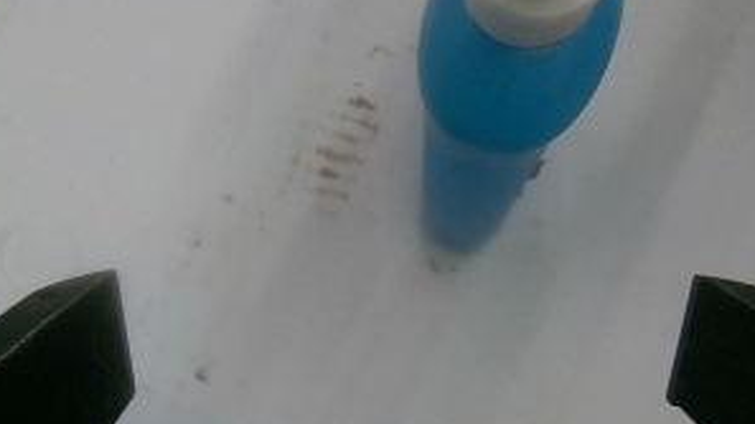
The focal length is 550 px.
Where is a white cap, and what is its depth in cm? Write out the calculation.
Pixel: (532, 3)
Edges: (469, 7), (591, 7)
Span in the image = 591 − 469 = 122 px
Actual span ≈ 2.7 cm
Depth = focal length × actual span / span in the image = 550 × 2.7 / 122 = 12.2 cm
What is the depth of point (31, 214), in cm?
33.8
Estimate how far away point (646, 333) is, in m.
0.289
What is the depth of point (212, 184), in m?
0.326
